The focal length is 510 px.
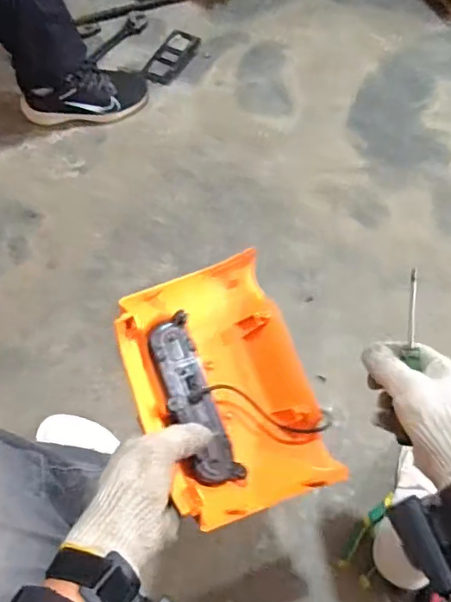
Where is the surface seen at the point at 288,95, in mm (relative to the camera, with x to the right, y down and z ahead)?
(133, -434, 1077)

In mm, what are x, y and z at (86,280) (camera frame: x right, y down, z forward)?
(-268, -40, 978)

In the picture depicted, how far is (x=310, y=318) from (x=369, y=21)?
2.476ft

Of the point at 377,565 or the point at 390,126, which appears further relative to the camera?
the point at 390,126

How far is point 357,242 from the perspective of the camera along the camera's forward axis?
95.1cm

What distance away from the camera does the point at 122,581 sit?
0.359 meters

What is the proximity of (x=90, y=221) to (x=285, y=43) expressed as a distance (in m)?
0.612

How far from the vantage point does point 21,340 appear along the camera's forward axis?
860 millimetres

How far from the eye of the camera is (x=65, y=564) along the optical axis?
362 millimetres

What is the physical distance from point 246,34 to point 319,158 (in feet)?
1.212

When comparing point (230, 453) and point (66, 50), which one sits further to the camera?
point (66, 50)

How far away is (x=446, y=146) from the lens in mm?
1051

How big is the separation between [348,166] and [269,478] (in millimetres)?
722

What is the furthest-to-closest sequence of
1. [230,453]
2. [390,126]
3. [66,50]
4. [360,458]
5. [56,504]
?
[390,126] > [66,50] > [360,458] > [230,453] > [56,504]

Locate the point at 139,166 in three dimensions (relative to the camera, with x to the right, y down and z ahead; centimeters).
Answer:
(-17.3, -27.0, 101.6)

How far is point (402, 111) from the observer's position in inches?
42.94

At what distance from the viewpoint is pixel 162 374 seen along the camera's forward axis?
0.480 meters

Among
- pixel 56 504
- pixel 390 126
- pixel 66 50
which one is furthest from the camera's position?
pixel 390 126

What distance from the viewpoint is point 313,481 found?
50.7 cm

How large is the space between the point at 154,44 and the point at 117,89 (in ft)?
0.517

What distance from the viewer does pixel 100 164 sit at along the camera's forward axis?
1.013m

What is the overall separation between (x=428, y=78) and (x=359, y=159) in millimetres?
272

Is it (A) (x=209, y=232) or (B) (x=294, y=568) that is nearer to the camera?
(B) (x=294, y=568)
